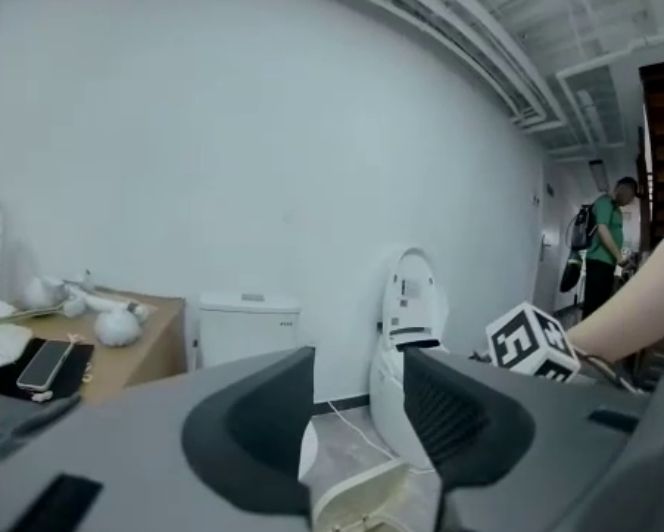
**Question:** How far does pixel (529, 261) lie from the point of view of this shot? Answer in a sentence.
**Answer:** Pixel (529, 261) lies at roughly 186.0 cm from the camera.

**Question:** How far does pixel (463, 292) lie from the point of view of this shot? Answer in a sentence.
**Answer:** Pixel (463, 292) lies at roughly 145.5 cm from the camera.

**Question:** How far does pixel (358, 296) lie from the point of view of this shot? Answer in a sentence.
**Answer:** Pixel (358, 296) lies at roughly 114.7 cm from the camera.

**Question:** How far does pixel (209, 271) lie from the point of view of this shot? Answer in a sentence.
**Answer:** Pixel (209, 271) lies at roughly 89.0 cm from the camera.

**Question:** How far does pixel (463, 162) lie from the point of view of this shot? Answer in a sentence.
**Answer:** Pixel (463, 162) lies at roughly 132.0 cm from the camera.

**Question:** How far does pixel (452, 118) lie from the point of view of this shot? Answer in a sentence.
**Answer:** Pixel (452, 118) lies at roughly 124.4 cm from the camera.

